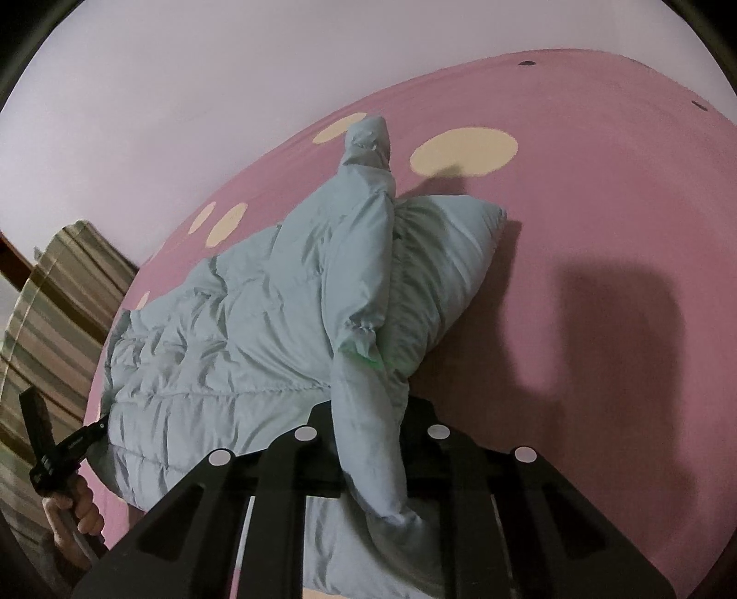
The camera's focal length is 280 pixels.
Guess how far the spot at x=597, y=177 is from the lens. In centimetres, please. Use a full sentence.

The spot at x=597, y=177 has a depth from the camera of 14.8 centimetres.

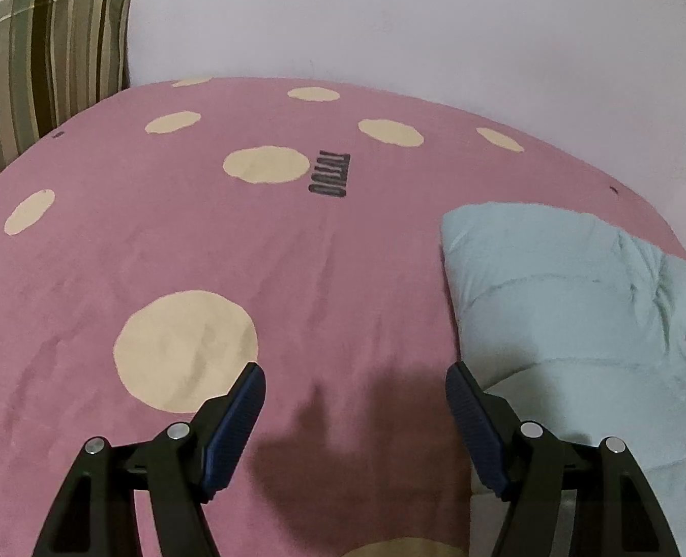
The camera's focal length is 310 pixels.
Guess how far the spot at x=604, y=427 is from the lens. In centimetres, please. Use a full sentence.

The spot at x=604, y=427 has a depth from the camera of 7.6 centimetres.

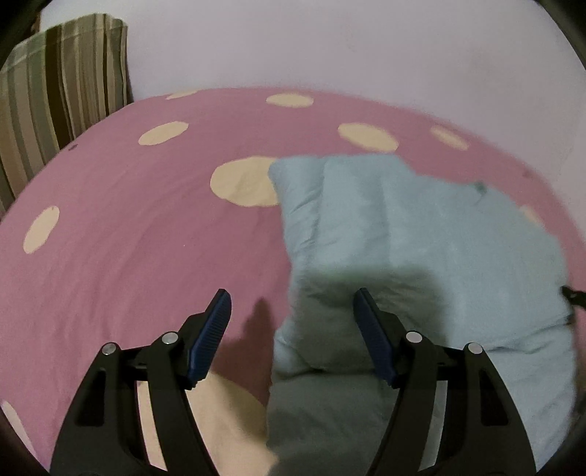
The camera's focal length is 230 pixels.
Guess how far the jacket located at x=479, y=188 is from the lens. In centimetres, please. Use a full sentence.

The jacket located at x=479, y=188 has a depth from the camera of 26.8 centimetres.

